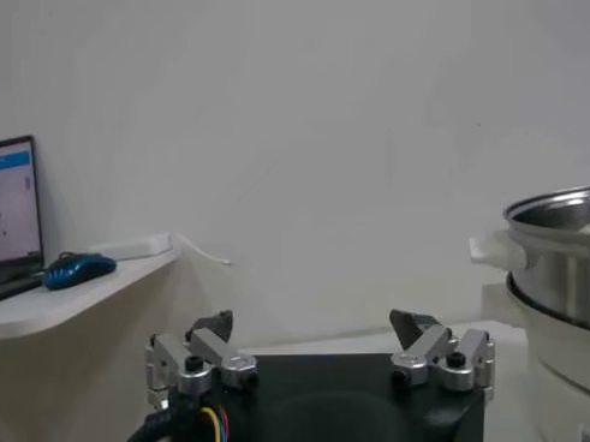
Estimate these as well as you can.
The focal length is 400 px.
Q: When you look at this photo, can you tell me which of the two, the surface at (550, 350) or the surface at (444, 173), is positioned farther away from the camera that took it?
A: the surface at (444, 173)
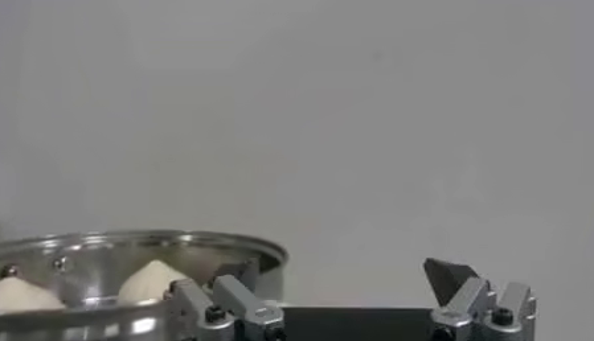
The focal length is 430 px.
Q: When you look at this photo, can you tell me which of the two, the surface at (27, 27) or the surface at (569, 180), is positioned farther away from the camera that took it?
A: the surface at (27, 27)
